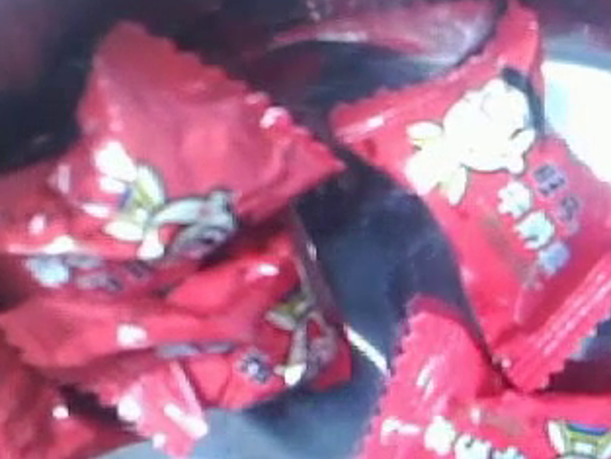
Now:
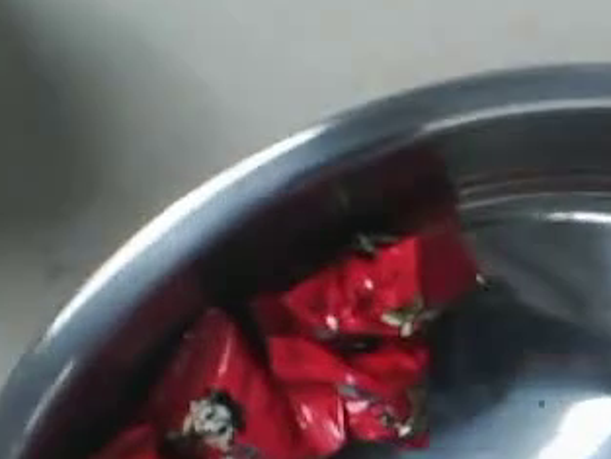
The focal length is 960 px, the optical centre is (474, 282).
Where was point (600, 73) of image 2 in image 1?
out of view
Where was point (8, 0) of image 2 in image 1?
out of view
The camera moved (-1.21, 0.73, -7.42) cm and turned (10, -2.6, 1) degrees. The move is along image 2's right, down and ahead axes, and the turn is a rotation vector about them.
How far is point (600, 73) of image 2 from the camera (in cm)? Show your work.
Match in image 1: out of view, so can't triangulate
Depth: about 16.1 cm
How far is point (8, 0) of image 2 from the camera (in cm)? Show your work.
Match in image 1: out of view, so can't triangulate
Depth: about 19.0 cm
